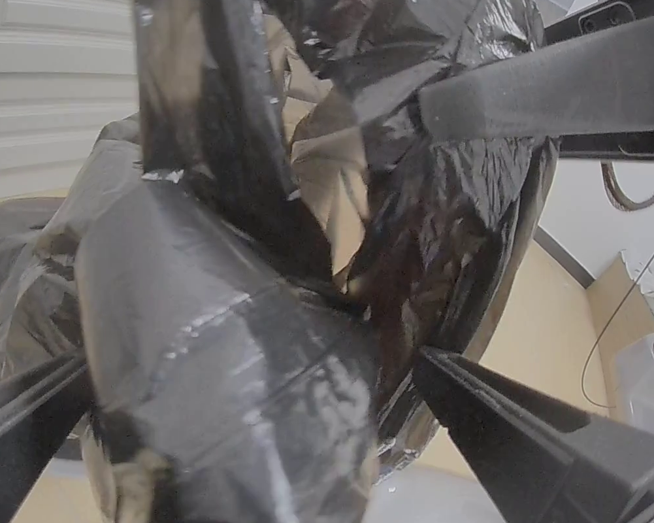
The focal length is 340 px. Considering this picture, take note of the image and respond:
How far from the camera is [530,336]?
116.3 cm

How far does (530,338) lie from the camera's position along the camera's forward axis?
1150 millimetres

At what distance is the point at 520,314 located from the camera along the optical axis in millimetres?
1223

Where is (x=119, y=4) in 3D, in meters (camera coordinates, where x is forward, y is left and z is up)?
(0.341, 0.297, 0.372)

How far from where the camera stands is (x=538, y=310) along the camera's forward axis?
4.408 feet

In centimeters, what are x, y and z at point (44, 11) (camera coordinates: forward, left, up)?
(26.5, 36.7, 32.0)

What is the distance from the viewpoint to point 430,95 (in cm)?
6.2

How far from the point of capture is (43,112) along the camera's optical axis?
1.255 ft

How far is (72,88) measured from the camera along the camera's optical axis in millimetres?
391

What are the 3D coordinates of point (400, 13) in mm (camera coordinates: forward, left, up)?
(62, -19, 53)

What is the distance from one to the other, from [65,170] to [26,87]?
0.672ft

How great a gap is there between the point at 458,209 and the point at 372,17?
0.050m

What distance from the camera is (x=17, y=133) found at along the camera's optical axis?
37.0cm

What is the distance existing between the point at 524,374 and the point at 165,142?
3.857 feet

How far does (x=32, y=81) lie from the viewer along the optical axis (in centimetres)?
32.9
